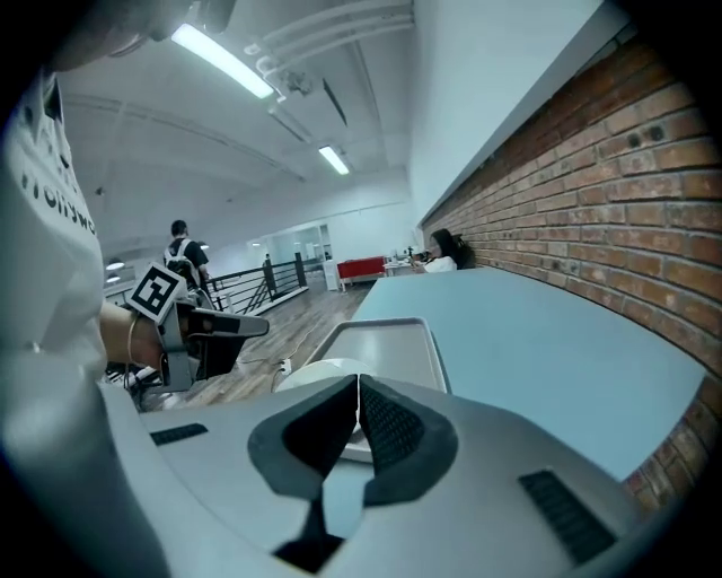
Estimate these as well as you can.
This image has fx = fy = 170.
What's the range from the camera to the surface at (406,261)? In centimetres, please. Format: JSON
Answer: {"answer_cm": 193.2}
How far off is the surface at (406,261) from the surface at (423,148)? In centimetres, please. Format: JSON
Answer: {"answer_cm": 147.0}
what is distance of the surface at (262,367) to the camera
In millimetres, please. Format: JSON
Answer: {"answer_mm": 1595}
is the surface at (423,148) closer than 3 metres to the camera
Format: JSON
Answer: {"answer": true}
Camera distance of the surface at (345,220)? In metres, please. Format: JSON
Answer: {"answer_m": 4.526}
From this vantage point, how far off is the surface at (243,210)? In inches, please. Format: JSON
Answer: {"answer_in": 189.5}
